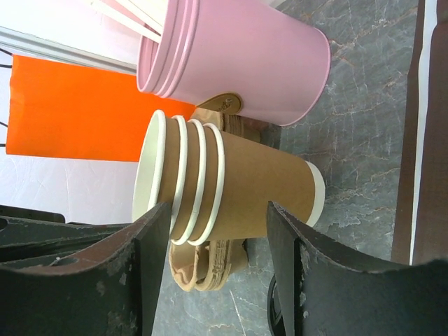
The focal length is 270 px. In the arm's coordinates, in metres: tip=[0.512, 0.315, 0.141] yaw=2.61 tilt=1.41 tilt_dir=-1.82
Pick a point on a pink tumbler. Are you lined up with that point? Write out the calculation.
Pink tumbler: at (240, 50)
Where the gripper would land if lowered straight down: (363, 224)
Gap right in the image ≈ -0.008 m
Gap up in the image ≈ 0.130 m
Image right, in the arm's axes = (cos(yaw), sin(yaw)) = (cos(2.61), sin(2.61)) = (-0.862, 0.507)
Image up, in the arm's axes = (-sin(yaw), cos(yaw)) = (-0.507, -0.862)
Move = gap right × image right + gap up × image up = -0.008 × (-0.862, 0.507) + 0.130 × (-0.507, -0.862) = (-0.059, -0.116) m
Goal = tip + move = (0.512, 0.315) + (-0.059, -0.116) = (0.453, 0.199) m
Distance to move = √((-0.059)² + (-0.116)²) = 0.130 m
Lined up (within 0.02 m)? 0.130 ≥ 0.02, so no
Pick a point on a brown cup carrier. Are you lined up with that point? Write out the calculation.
Brown cup carrier: at (203, 267)
Where the gripper would land if lowered straight down: (363, 224)
Gap right in the image ≈ -0.144 m
Gap up in the image ≈ -0.025 m
Image right, in the arm's axes = (cos(yaw), sin(yaw)) = (cos(2.61), sin(2.61)) = (-0.862, 0.507)
Image up, in the arm's axes = (-sin(yaw), cos(yaw)) = (-0.507, -0.862)
Move = gap right × image right + gap up × image up = -0.144 × (-0.862, 0.507) + (-0.025) × (-0.507, -0.862) = (0.137, -0.051) m
Goal = tip + move = (0.512, 0.315) + (0.137, -0.051) = (0.649, 0.264) m
Distance to move = √(0.137² + (-0.051)²) = 0.146 m
Lined up (within 0.02 m)? 0.146 ≥ 0.02, so no
